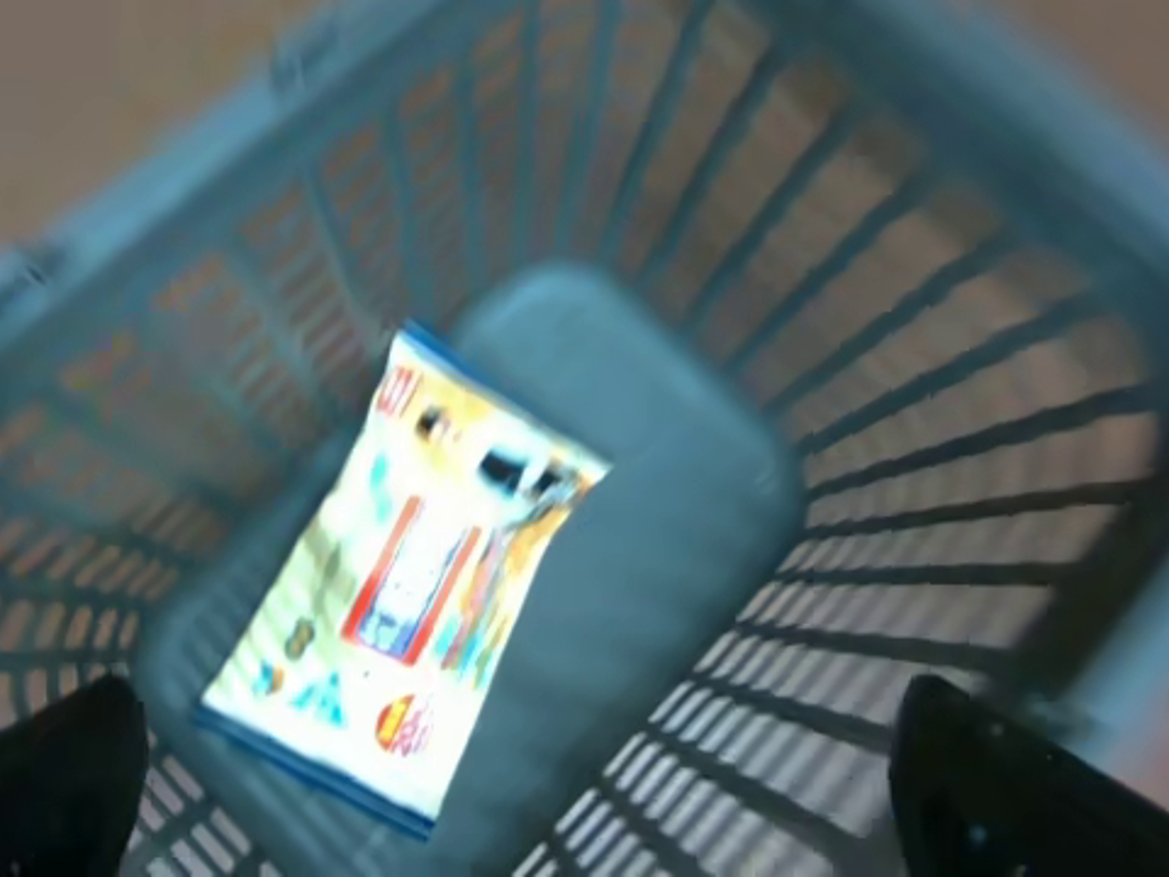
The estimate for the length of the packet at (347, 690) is 22.1 centimetres.
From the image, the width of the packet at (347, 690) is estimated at 12.2 centimetres.
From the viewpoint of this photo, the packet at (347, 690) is 40.7 centimetres away.
